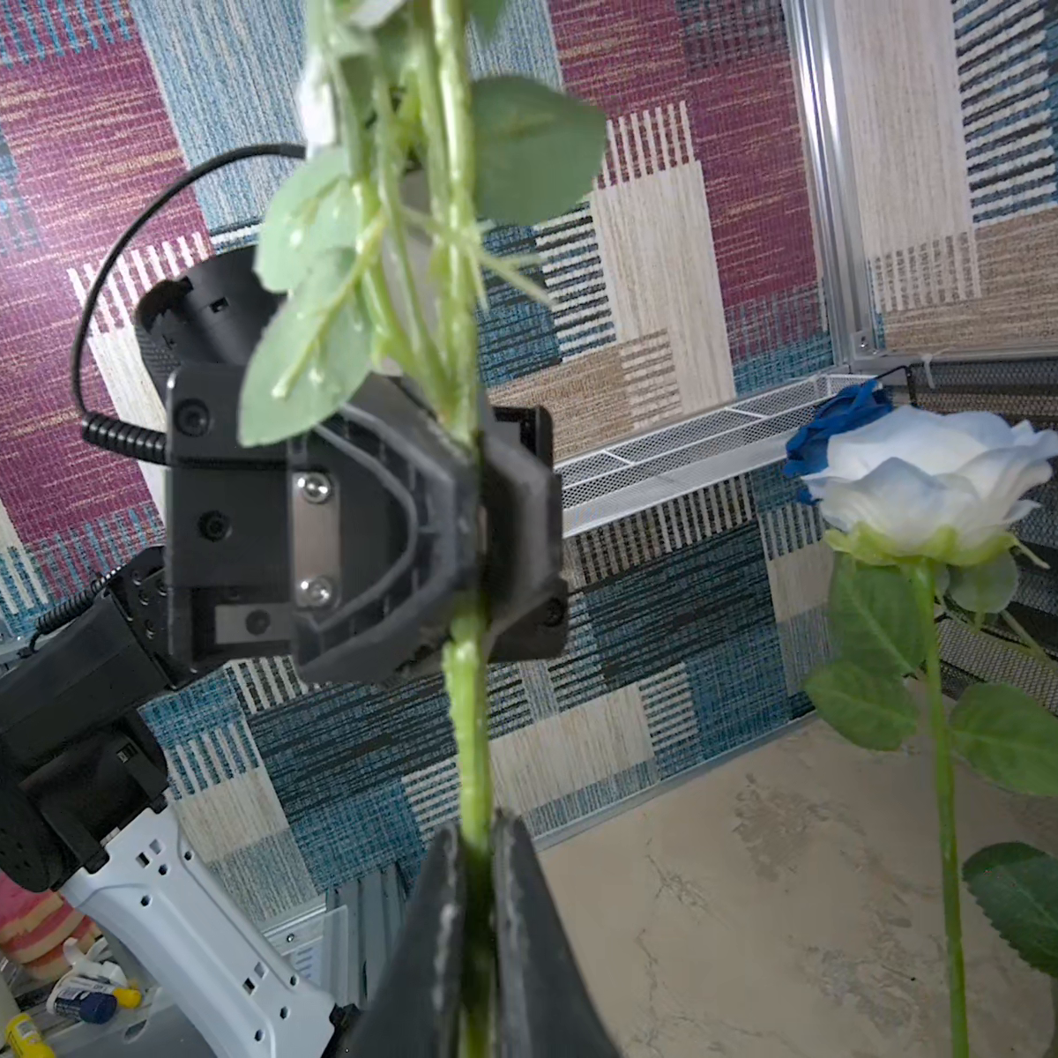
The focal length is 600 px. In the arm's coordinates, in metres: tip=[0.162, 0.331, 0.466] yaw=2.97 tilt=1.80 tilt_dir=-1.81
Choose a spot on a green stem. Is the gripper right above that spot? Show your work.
Green stem: pixel (474, 733)
Spot straight below the gripper: (474, 862)
Error right in the image ≈ 0.005 m
Error up in the image ≈ -0.001 m
Image right, in the arm's axes = (cos(yaw), sin(yaw)) = (cos(2.97), sin(2.97)) = (-0.985, 0.171)
Image up, in the arm's axes = (-sin(yaw), cos(yaw)) = (-0.171, -0.985)
Move = error right · image right + error up · image up = 0.005 · (-0.985, 0.171) + (-0.001) · (-0.171, -0.985) = (-0.005, 0.002) m
Target = tip + move = (0.162, 0.331) + (-0.005, 0.002) = (0.157, 0.333) m
Distance to move = √((-0.005)² + 0.002²) = 0.005 m
Lined up (within 0.02 m)? 0.005 < 0.02, so yes
